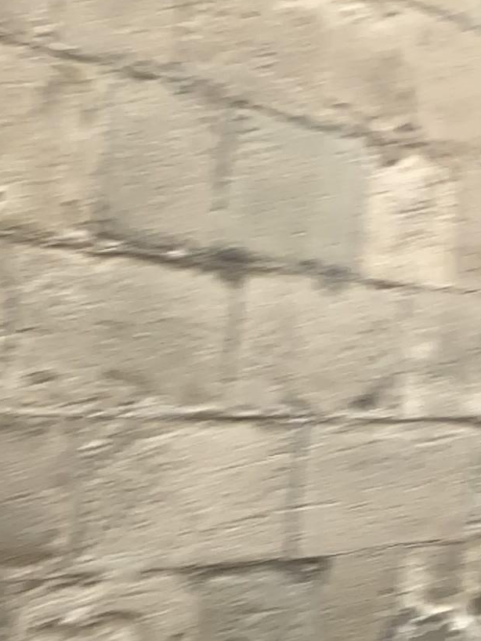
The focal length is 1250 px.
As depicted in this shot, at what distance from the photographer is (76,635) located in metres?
2.21

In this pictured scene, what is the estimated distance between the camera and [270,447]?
99.9 inches

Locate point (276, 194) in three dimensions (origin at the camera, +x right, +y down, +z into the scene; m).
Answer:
(0.07, -0.24, 2.50)

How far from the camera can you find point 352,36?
2.64m

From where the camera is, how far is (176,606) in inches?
93.4

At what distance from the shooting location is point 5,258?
2.06 m

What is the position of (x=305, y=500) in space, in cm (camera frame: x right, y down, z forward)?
(14, 38, 263)

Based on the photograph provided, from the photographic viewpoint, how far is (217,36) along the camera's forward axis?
92.8 inches

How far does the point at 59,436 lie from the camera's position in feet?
7.08

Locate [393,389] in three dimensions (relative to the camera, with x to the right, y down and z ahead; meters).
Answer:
(0.34, 0.15, 2.84)

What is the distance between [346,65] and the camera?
264 cm

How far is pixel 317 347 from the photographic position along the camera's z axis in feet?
8.61
